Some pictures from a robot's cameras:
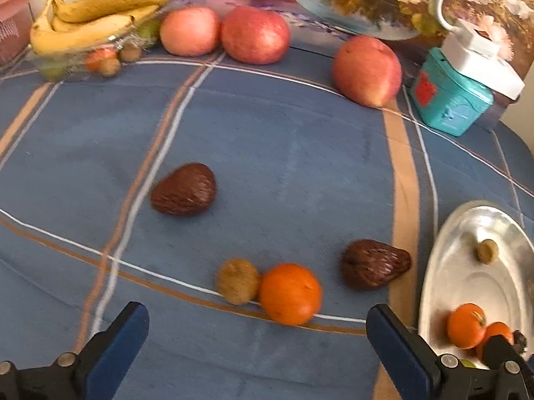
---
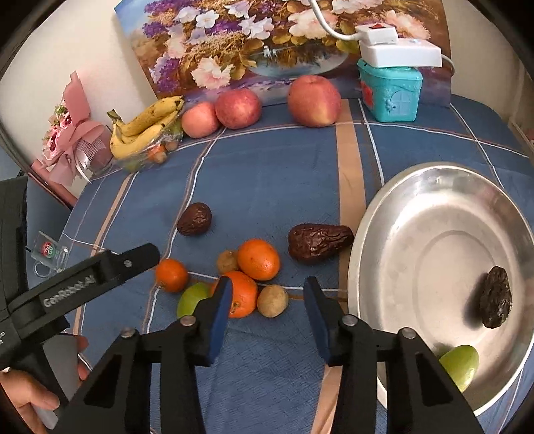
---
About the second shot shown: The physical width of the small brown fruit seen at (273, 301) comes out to 0.025 m.
